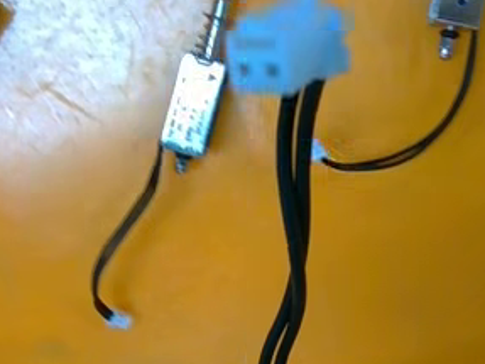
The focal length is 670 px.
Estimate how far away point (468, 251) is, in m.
0.231
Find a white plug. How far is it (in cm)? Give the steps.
Pixel: (289, 41)
Opposite edges: (228, 72), (345, 19)
Apparent span = sqrt((345 - 228)**2 + (72 - 19)**2) = 128 px
Real span ~ 4.2 cm
Depth = focal length * real span / apparent span = 670 * 4.2 / 128 = 22.0 cm
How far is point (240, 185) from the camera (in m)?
0.224
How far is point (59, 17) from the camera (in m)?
0.208
